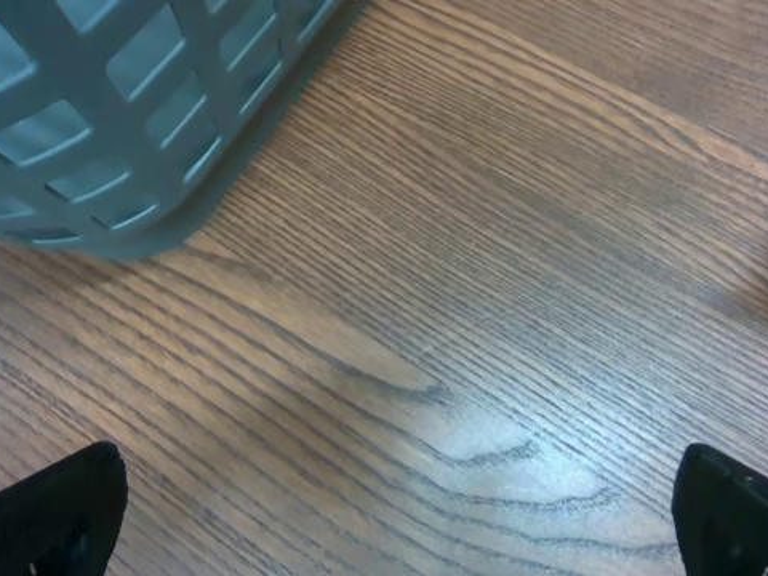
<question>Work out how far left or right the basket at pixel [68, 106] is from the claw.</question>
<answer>73 mm left or so.</answer>
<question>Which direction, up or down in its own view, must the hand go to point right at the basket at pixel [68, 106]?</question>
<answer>Up from the camera's view.</answer>
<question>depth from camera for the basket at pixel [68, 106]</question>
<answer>Roughly 117 mm from the viewpoint.</answer>
